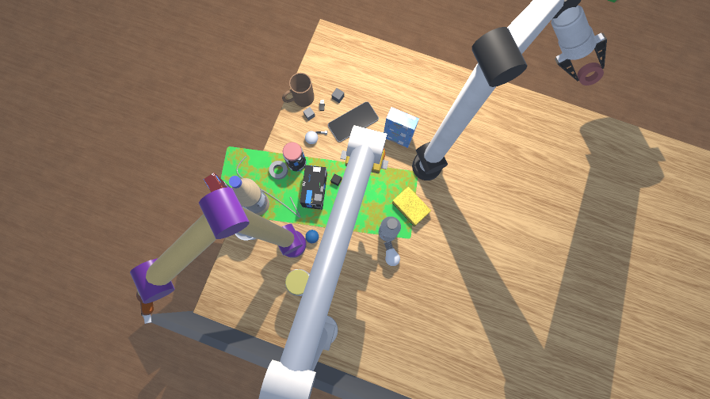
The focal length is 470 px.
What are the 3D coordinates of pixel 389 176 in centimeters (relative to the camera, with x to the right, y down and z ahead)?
(11.3, -7.6, 154.1)

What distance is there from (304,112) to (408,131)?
0.364 m

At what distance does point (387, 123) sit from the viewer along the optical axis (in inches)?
56.57

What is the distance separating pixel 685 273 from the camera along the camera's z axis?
1.479m

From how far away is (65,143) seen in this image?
7.550 feet

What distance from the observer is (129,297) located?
7.058ft

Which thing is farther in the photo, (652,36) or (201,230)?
(652,36)

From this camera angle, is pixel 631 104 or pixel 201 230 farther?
pixel 631 104

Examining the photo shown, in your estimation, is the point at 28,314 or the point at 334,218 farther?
the point at 28,314

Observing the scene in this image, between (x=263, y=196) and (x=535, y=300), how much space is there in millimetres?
895

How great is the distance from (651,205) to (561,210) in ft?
0.966

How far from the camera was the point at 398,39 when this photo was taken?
241.9cm

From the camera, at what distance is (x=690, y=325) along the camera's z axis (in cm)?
144.6

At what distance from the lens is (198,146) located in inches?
90.56

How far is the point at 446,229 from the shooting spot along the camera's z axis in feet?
4.940

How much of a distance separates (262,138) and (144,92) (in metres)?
0.648

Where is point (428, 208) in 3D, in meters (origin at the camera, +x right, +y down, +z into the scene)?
(0.230, 0.029, 1.479)
